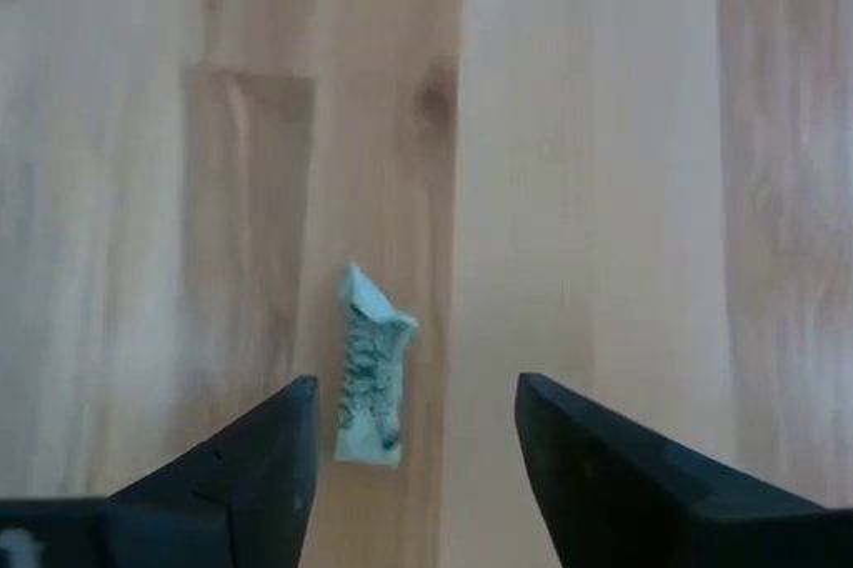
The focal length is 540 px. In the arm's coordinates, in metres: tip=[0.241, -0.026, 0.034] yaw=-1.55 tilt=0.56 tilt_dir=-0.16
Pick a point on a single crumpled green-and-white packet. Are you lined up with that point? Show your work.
Single crumpled green-and-white packet: pixel (372, 392)
Where the gripper would land: (402, 403)
Error right in the picture ~ -0.008 m
Error up in the picture ~ 0.002 m
Picture right, in the arm's axes = (cos(yaw), sin(yaw)) = (cos(-1.55), sin(-1.55)) = (0.021, -1.000)
Picture up, in the arm's axes = (-sin(yaw), cos(yaw)) = (1.000, 0.021)
Move = error right * picture right + error up * picture up = -0.008 * (0.021, -1.000) + 0.002 * (1.000, 0.021) = (0.002, 0.008) m
New position = tip + move = (0.241, -0.026) + (0.002, 0.008) = (0.243, -0.018) m
Length of the move = sqrt(0.002**2 + 0.008**2) = 0.008 m
Lined up (within 0.02 m)? 0.008 < 0.02, so yes
